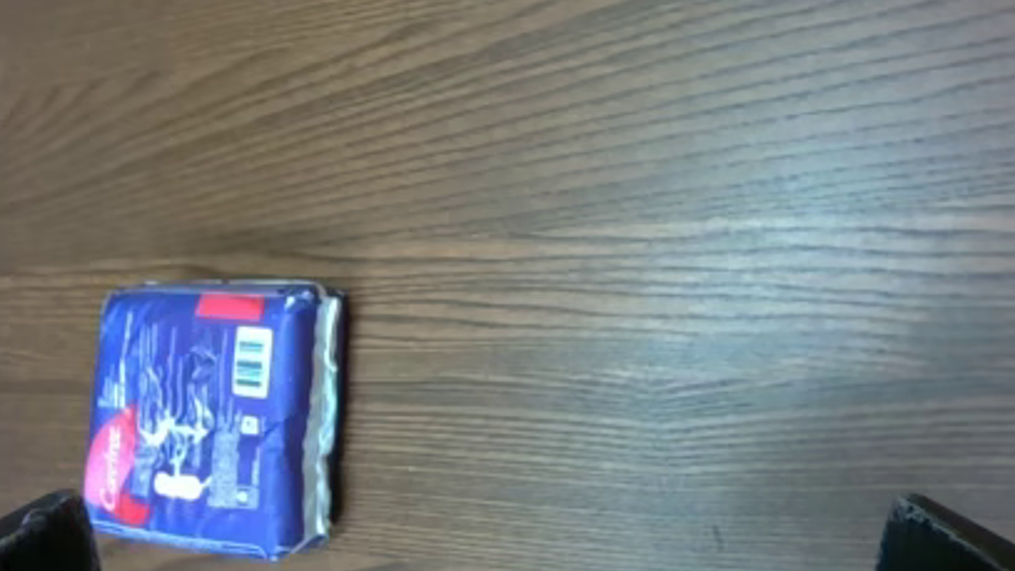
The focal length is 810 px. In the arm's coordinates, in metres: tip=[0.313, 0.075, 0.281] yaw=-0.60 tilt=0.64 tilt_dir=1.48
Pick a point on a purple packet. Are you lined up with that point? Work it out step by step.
Purple packet: pixel (215, 415)
Going straight down, the gripper lands at: (705, 389)
Gap right in the image ~ -0.228 m
Gap up in the image ~ -0.015 m
Image right, in the arm's axes = (cos(yaw), sin(yaw)) = (cos(-0.60), sin(-0.60)) = (0.825, -0.565)
Image up, in the arm's axes = (-sin(yaw), cos(yaw)) = (0.565, 0.825)
Move = gap right * image right + gap up * image up = -0.228 * (0.825, -0.565) + (-0.015) * (0.565, 0.825) = (-0.197, 0.116) m
Target = tip + move = (0.313, 0.075) + (-0.197, 0.116) = (0.116, 0.191) m
Distance to move = sqrt((-0.197)**2 + 0.116**2) = 0.229 m
Lined up (within 0.02 m)? 0.229 >= 0.02, so no
